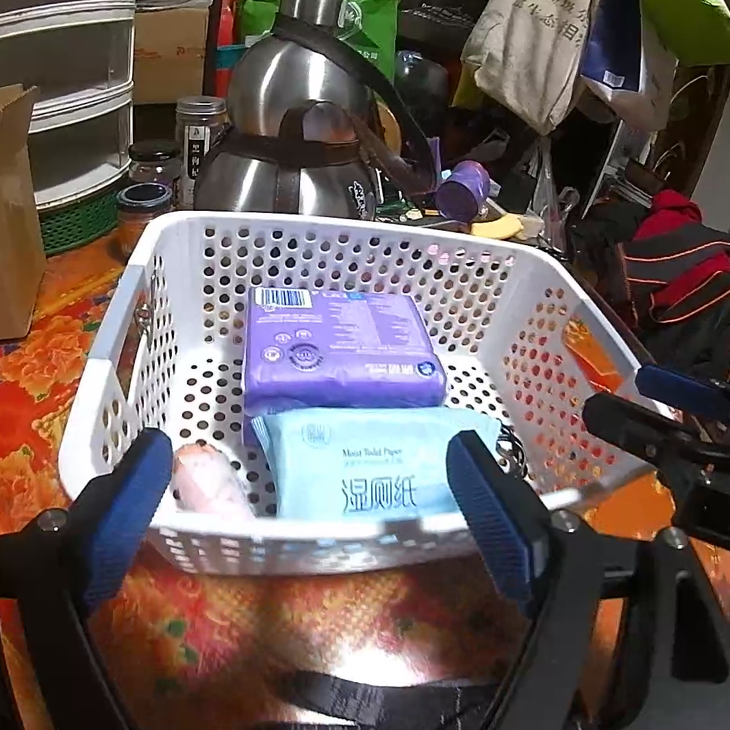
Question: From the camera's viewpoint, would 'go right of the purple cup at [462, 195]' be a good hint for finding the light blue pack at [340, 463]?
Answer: No.

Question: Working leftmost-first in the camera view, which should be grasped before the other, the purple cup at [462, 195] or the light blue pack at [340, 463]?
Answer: The light blue pack.

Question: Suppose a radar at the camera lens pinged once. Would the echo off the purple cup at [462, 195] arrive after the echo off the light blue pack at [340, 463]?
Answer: Yes.

